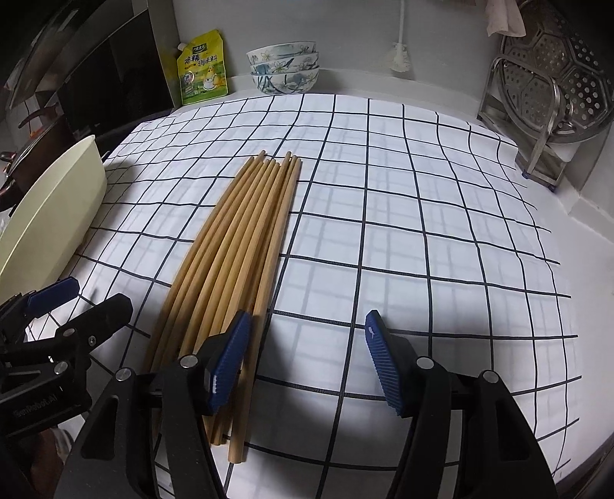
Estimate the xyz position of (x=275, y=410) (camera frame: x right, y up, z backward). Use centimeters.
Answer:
(-1.6, -7.5, -10.1)

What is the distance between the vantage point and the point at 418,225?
162 millimetres

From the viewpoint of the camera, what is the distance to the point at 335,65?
0.338 metres

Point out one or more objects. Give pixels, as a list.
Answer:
- cream oval tub (58, 200)

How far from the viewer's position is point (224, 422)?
94 mm

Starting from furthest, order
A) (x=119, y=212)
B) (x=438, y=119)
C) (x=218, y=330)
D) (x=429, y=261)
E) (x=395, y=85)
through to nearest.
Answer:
(x=395, y=85)
(x=438, y=119)
(x=119, y=212)
(x=429, y=261)
(x=218, y=330)

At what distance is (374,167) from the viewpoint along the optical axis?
0.203 meters

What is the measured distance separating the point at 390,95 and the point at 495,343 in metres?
0.448

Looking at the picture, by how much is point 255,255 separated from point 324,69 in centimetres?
42.6

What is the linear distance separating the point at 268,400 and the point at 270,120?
31.1cm

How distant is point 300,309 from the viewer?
13.2 centimetres

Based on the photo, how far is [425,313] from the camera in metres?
0.126

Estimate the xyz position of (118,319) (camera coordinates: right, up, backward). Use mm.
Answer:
(-105, -32, -96)

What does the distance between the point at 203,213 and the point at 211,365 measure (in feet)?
0.461

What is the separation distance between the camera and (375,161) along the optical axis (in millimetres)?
210

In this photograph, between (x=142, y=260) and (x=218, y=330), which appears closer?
(x=218, y=330)

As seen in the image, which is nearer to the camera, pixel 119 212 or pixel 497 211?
pixel 497 211

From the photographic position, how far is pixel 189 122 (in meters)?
0.299
